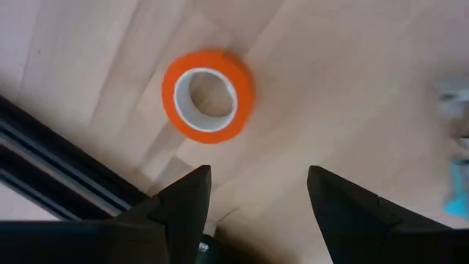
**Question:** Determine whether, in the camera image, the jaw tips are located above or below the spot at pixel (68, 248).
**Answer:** In the camera image, the jaw tips are above the spot at pixel (68, 248).

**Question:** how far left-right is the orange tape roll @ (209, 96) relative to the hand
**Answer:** Looks like 31 millimeters left.

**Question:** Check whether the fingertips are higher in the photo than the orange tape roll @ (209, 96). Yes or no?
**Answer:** No.

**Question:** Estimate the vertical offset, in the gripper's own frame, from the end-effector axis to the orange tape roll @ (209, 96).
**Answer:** The gripper should go 22 millimeters up.

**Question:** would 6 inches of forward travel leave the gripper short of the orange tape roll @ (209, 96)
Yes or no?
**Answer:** no

